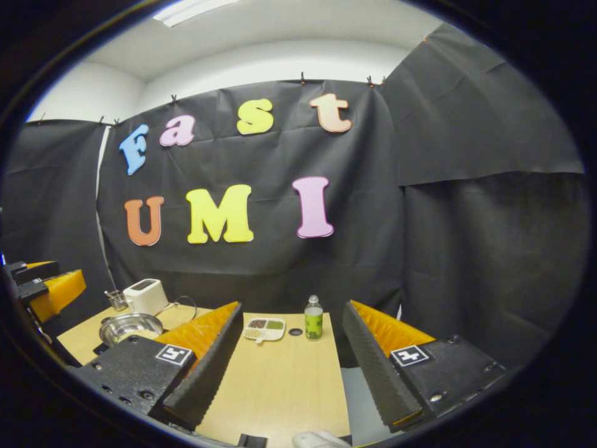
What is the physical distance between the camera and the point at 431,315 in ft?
2.014

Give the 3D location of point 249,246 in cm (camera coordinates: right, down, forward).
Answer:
(-23.9, 12.1, 94.5)

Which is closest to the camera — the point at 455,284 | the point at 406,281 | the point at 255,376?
the point at 255,376

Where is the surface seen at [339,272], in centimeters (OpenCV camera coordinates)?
(19.8, 26.6, 93.0)

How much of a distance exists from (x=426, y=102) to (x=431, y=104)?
3.7 centimetres

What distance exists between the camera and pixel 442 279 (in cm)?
60.2

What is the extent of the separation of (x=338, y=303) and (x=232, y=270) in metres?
0.570

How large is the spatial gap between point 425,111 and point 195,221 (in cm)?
122.2

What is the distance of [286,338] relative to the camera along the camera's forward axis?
0.622 m

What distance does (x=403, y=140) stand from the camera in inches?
30.39

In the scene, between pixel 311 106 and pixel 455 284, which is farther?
pixel 311 106

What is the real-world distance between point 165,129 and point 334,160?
3.354 feet

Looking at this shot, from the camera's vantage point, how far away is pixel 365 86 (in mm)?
863

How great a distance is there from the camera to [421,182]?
699 millimetres

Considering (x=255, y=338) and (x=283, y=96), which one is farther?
(x=283, y=96)

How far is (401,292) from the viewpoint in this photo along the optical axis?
0.894 metres

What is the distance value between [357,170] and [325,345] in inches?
33.55

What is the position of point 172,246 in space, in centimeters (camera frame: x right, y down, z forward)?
(-67.7, 13.5, 92.3)

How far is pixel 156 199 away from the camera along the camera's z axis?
89.8cm

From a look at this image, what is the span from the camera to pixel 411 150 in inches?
28.61

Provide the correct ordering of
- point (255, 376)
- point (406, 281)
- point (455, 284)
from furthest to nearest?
1. point (406, 281)
2. point (455, 284)
3. point (255, 376)

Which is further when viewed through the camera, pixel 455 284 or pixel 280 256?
pixel 280 256

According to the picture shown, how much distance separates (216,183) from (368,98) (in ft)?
3.217
